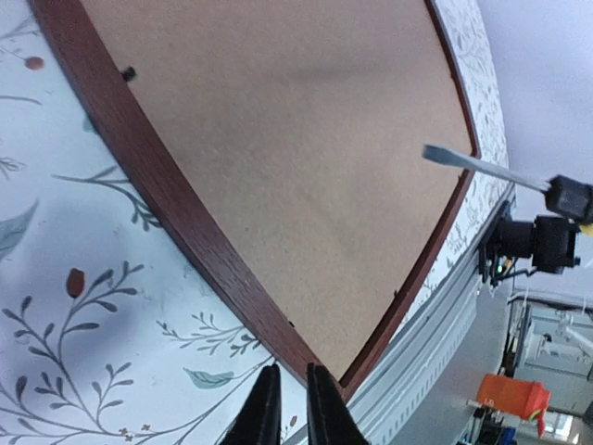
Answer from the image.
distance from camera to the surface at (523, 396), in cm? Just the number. 47.5
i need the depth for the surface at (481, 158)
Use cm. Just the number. 36.6
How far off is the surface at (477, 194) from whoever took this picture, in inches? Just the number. 14.9
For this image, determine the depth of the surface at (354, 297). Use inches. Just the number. 7.6
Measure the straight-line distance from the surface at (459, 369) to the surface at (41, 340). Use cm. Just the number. 49.9
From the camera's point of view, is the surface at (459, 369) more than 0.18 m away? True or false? True.
